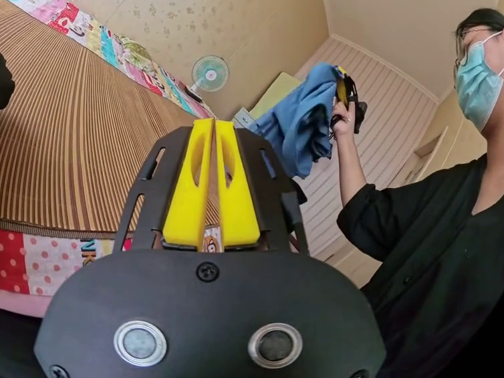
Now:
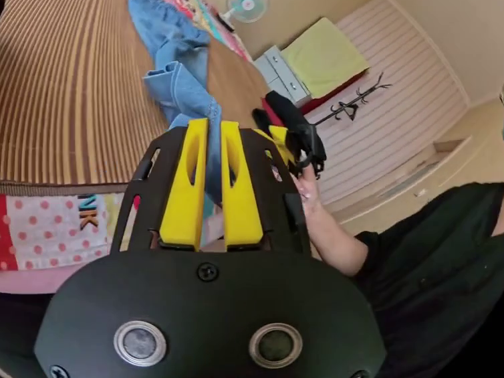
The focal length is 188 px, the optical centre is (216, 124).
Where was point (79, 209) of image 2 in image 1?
[82, 249]
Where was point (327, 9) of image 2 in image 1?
[283, 64]
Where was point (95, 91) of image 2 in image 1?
[87, 162]
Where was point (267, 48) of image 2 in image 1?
[236, 111]
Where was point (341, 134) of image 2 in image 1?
[322, 175]
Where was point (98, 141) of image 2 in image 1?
[93, 200]
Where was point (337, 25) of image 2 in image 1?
[295, 76]
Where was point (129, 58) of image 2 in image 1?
[111, 135]
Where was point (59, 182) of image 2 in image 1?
[65, 227]
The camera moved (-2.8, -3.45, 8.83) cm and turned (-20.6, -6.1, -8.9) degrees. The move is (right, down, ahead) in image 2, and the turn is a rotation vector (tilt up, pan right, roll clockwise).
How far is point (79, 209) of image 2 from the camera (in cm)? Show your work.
Same point in image 1: (82, 249)
Lens distortion: too large to triangulate
Estimated depth ~ 18.8 cm
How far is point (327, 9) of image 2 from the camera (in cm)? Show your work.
Same point in image 1: (283, 64)
Lens distortion: too large to triangulate
Estimated depth ~ 214.2 cm
